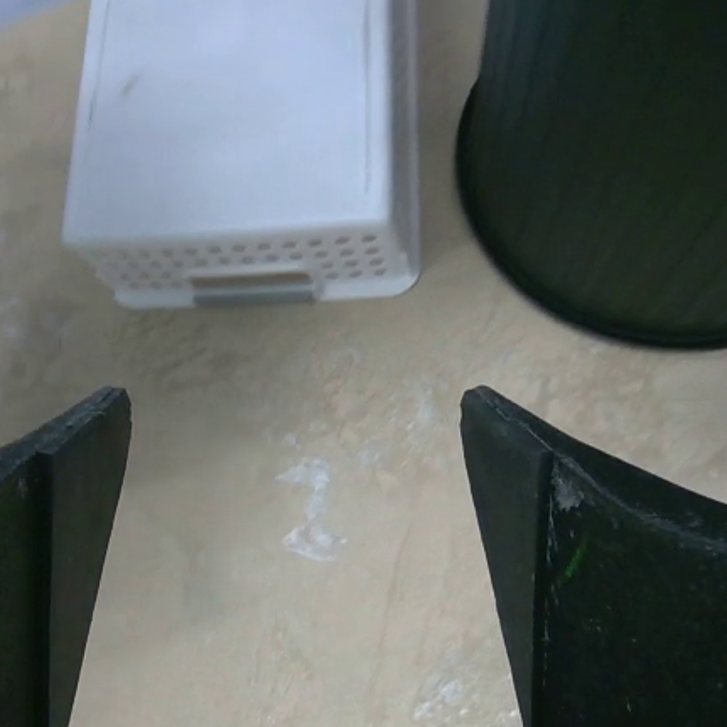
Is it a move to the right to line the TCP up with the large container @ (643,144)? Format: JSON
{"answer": true}
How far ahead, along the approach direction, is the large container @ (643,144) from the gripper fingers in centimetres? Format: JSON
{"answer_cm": 10.4}
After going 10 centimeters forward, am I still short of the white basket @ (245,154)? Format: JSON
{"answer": true}
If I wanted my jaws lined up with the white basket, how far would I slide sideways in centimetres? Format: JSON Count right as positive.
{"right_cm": -2.8}
